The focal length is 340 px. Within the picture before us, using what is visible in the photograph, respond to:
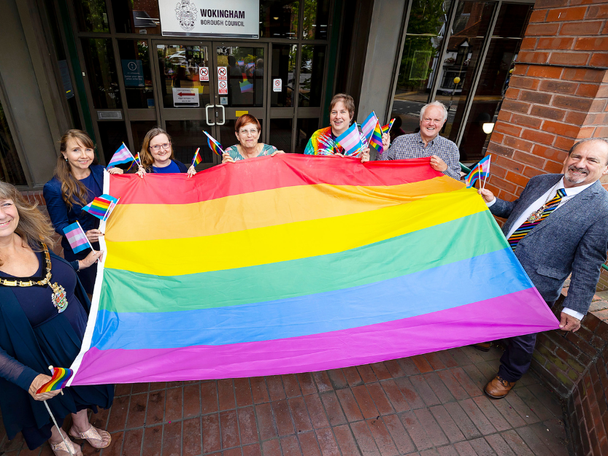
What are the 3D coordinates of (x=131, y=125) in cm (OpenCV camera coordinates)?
(-303, -178, 581)

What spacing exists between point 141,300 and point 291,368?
104 centimetres

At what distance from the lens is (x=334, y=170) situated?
2867mm

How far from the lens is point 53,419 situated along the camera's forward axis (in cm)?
198

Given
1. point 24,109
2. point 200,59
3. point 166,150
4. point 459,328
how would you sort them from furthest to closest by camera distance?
point 200,59, point 24,109, point 166,150, point 459,328

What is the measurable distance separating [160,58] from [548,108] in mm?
5390

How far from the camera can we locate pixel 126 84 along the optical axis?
5.51 meters

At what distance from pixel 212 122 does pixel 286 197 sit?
4.10m

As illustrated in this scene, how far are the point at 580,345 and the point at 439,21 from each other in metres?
5.87

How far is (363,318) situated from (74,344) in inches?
71.0

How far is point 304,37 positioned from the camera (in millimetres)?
6038

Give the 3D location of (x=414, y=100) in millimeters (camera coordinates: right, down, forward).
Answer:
(2155, -2524, 6934)

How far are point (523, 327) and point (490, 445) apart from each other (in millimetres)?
944

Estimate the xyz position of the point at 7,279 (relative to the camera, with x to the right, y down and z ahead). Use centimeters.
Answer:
(-152, 26, 167)

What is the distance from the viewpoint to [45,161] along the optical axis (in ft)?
16.7

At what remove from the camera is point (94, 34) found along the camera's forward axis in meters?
5.06

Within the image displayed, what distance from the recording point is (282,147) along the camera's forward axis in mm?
6876

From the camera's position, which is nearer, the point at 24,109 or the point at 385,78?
the point at 24,109

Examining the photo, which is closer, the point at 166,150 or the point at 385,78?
the point at 166,150

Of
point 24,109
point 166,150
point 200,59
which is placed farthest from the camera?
point 200,59

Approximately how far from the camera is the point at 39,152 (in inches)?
198

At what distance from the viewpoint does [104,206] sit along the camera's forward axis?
237 centimetres
